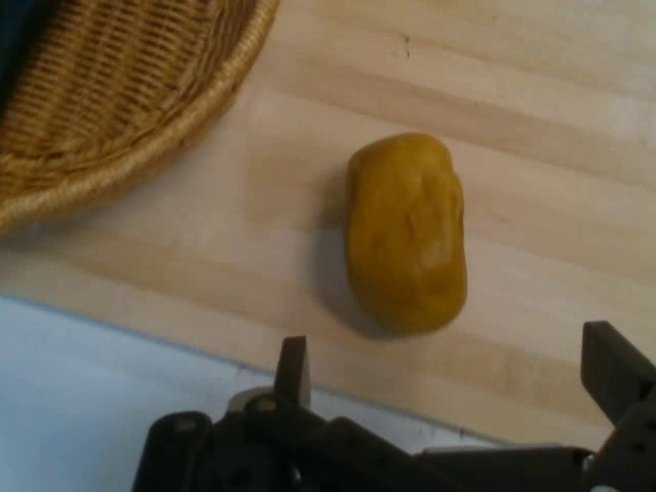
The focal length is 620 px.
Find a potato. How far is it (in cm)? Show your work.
Location: (406, 234)
Edge pixels: (400, 135), (408, 334)
Size in pixels = √((408 − 400)² + (334 − 135)²) = 199 px
Actual size ≈ 8.5 cm
Distance = focal length × actual size / size in pixels = 620 × 8.5 / 199 = 26.5 cm
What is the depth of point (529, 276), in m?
0.29
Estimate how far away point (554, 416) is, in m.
0.28
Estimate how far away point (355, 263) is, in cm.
25.5
